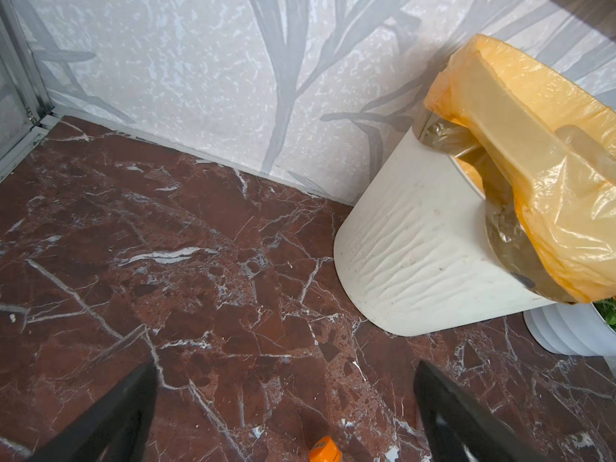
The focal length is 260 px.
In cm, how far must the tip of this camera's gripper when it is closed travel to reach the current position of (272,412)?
25.3

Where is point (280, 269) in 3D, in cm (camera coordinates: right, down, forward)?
(-4.4, 5.6, 39.7)

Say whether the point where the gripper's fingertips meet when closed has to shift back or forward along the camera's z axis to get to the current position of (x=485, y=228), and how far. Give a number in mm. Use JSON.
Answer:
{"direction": "forward", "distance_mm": 142}

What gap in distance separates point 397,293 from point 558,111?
301mm

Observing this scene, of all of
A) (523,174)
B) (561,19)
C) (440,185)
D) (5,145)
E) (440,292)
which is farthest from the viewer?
(5,145)

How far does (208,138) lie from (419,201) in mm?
368

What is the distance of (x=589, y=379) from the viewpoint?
551 millimetres

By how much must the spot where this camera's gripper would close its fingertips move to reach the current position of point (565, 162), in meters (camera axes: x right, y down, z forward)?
(0.177, -0.092, 0.092)

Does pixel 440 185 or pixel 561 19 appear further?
pixel 561 19

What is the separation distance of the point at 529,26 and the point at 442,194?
0.848 ft

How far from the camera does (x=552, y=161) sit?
18.9 cm

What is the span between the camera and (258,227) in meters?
0.420

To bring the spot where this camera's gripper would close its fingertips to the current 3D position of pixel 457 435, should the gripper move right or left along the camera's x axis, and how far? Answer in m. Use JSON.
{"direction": "right", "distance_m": 0.051}

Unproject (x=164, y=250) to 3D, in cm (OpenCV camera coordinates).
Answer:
(-19.7, 2.6, 33.9)

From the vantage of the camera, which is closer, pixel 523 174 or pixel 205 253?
pixel 523 174

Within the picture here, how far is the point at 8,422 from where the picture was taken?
0.680 ft

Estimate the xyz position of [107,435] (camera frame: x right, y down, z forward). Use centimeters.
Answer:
(-5.4, 5.2, 6.6)

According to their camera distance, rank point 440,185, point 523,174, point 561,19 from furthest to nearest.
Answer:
point 561,19
point 440,185
point 523,174

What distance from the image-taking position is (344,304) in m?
0.412

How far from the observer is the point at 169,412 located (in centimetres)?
25.8

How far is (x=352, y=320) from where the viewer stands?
1.325 ft

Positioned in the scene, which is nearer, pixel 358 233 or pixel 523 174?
pixel 523 174

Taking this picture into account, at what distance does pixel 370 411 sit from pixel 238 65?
47.8 cm

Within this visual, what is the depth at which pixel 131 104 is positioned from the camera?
406mm

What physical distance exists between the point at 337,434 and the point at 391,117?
0.425 meters

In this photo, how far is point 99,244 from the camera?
0.309 metres

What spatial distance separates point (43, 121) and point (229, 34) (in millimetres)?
329
